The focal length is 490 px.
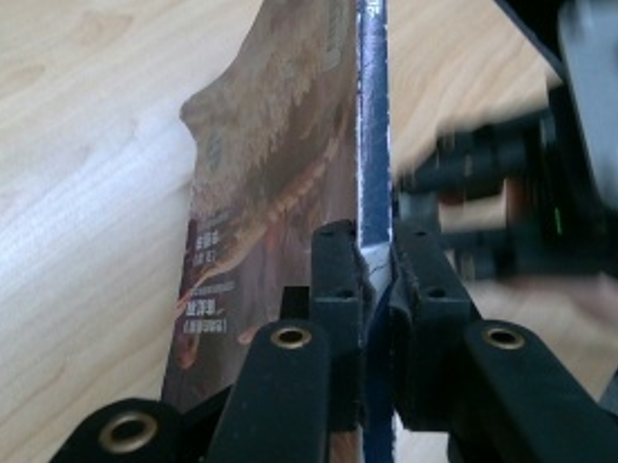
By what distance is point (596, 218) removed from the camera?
162mm

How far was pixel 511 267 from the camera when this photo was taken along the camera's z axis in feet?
0.56

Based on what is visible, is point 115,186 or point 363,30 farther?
point 115,186

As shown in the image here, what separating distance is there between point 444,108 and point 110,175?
25.7 cm

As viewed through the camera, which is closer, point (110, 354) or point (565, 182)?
point (565, 182)

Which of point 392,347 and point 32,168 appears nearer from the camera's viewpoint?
point 392,347

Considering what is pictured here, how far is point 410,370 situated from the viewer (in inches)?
3.07

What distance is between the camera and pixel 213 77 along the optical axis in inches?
13.08

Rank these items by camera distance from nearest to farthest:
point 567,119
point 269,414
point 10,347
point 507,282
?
point 269,414 < point 567,119 < point 507,282 < point 10,347

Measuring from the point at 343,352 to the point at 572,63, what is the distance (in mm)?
101

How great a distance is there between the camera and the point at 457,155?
189 mm

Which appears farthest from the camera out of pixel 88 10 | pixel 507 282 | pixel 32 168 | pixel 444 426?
pixel 88 10

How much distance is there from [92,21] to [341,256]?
0.997 ft

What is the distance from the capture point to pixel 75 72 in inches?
11.91

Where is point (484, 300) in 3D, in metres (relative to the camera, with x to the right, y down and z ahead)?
(0.128, 0.050, 0.349)

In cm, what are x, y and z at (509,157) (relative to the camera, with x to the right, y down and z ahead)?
(7.5, -2.8, 18.0)

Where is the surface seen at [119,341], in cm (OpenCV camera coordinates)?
(-10.4, 6.0, 26.8)

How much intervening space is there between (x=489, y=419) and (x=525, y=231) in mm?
124

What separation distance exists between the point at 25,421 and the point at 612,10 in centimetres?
29.4

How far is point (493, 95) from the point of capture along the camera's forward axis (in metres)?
0.41

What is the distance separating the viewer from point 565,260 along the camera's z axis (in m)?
0.17

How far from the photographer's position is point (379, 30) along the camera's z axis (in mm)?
98

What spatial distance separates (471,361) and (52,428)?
0.817 ft
